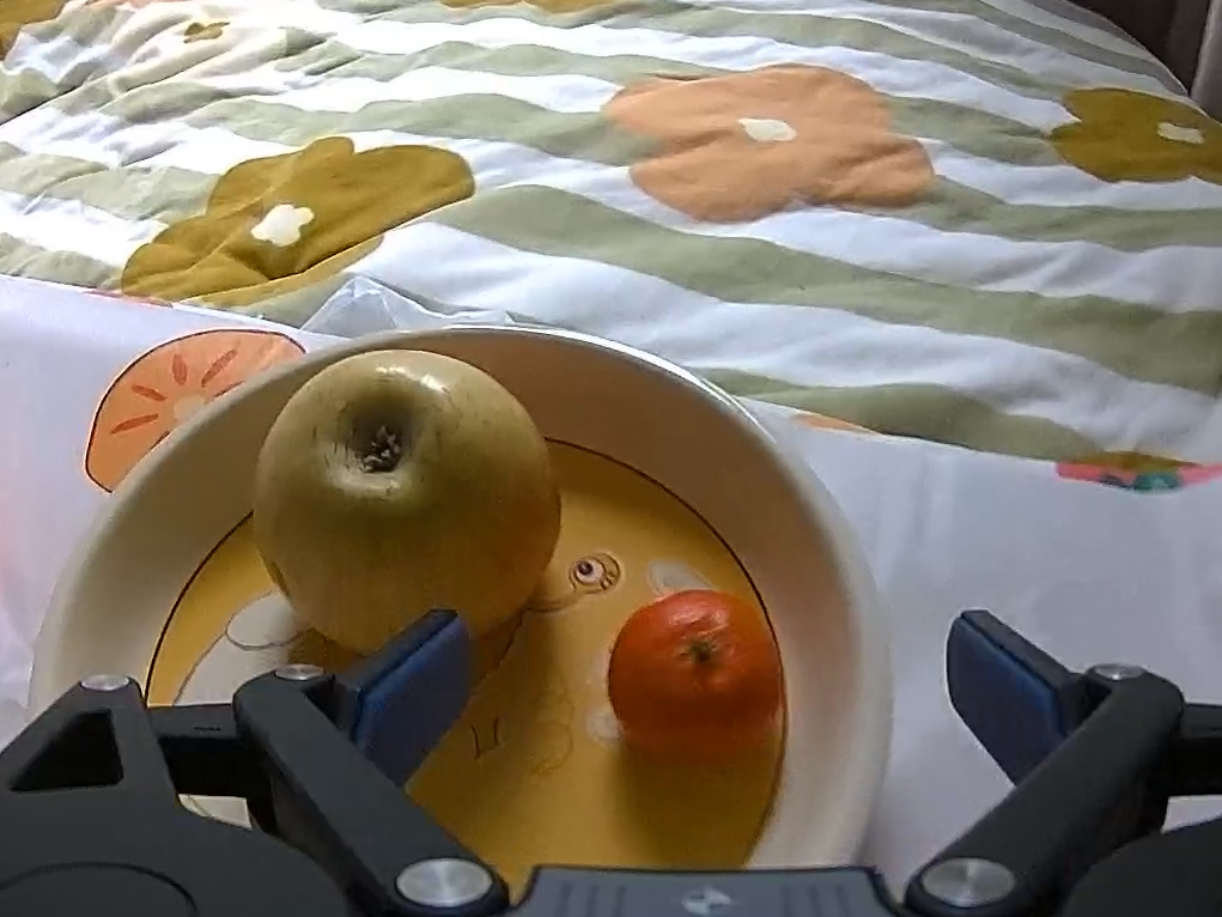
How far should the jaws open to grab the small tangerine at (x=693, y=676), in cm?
3.7 centimeters
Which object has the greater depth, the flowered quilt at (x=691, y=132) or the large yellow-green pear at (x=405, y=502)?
the flowered quilt
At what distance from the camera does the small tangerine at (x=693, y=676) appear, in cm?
17.9 centimeters
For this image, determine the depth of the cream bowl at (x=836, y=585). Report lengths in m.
0.197 meters
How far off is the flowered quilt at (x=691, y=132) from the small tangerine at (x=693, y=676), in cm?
63.4 centimeters
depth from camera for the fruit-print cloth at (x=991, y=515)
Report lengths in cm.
25.3 centimeters
